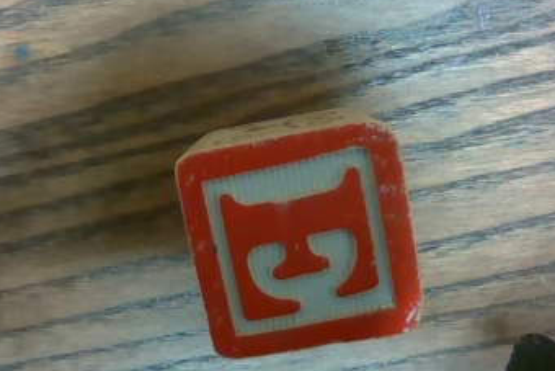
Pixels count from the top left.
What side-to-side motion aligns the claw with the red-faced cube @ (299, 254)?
0.6 cm right
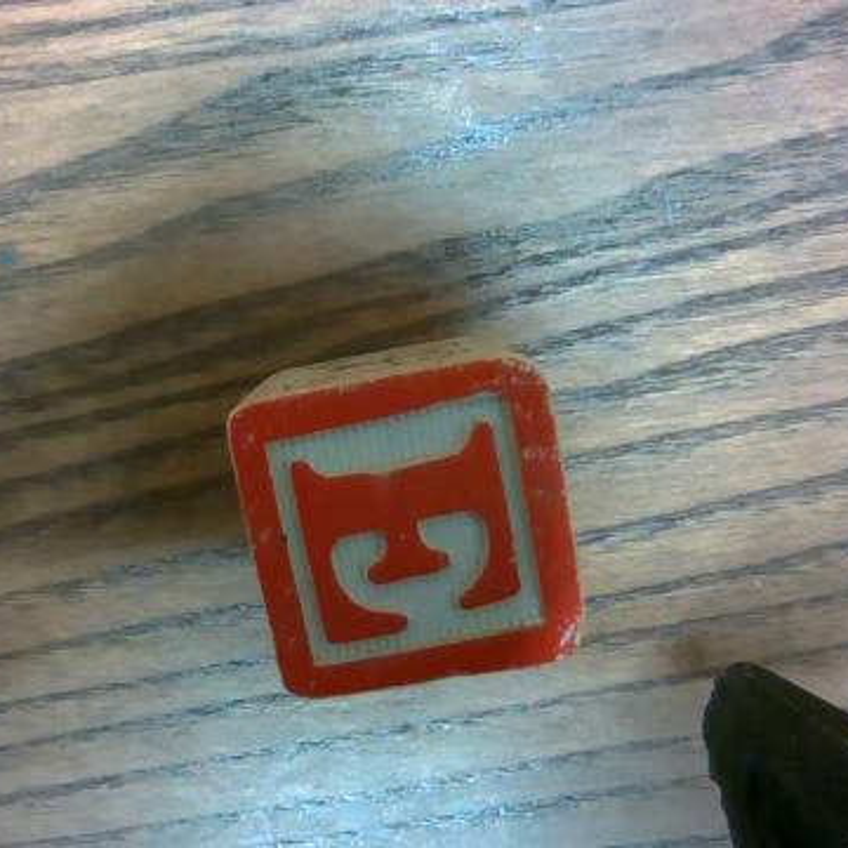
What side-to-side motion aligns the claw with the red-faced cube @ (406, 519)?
0.6 cm right
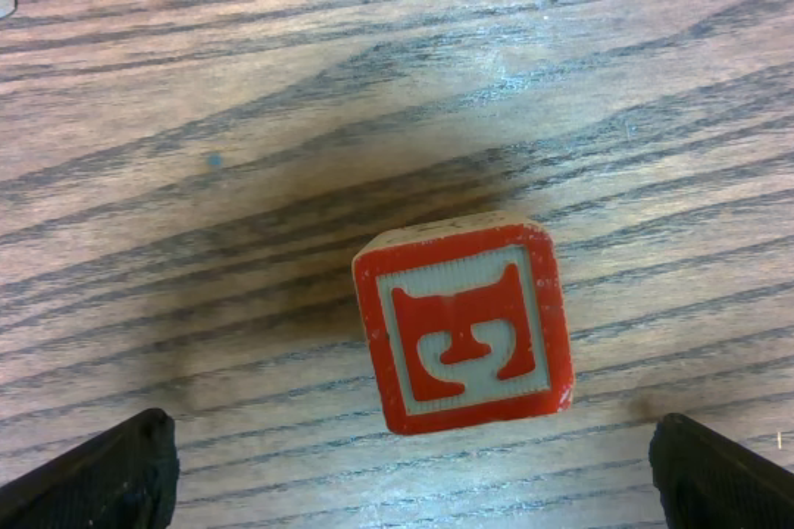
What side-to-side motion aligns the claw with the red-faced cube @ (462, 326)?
0.6 cm right
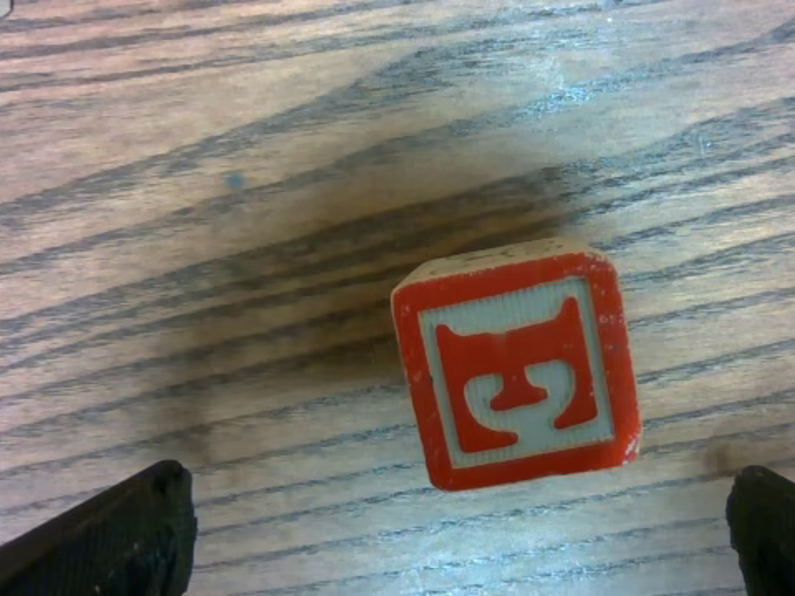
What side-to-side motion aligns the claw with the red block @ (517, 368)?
0.6 cm right
